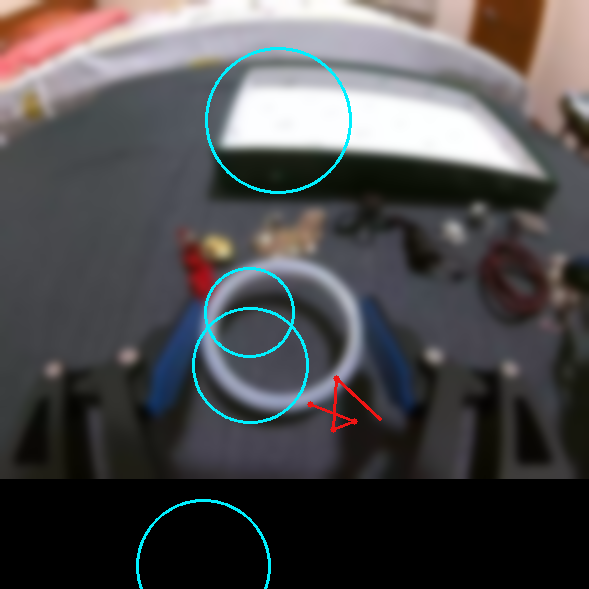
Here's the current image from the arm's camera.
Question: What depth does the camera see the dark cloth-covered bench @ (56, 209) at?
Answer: 17.9 cm

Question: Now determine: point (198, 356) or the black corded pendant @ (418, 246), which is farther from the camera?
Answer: the black corded pendant @ (418, 246)

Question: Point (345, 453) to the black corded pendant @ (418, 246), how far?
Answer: 12.2 cm

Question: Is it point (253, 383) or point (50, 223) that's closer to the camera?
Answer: point (253, 383)

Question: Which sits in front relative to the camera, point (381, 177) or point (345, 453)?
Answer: point (345, 453)

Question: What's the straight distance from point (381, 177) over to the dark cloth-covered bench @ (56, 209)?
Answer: 27.4 cm

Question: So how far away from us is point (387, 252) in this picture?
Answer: 16.9 cm

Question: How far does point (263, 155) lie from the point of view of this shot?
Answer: 17.2 cm

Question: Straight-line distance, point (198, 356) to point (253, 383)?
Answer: 3.0 cm

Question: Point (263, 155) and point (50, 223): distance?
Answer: 19.3 cm

